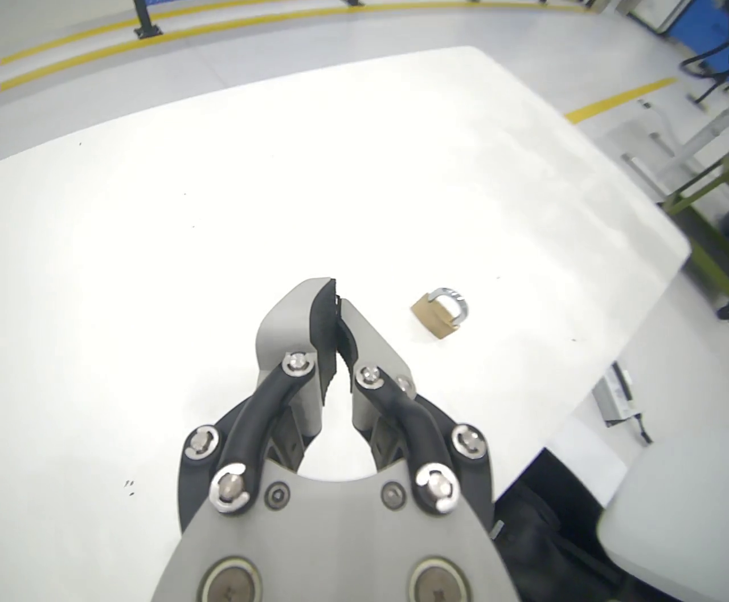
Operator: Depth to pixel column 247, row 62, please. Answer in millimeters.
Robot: 1380mm from the camera.
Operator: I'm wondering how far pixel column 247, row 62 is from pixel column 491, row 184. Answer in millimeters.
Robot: 1662mm or so.
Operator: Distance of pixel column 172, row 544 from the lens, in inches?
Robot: Close to 7.2in.
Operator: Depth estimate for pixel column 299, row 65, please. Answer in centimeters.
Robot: About 143.8cm from the camera.
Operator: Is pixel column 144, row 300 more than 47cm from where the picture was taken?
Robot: no
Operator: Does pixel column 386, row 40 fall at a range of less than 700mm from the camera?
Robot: no
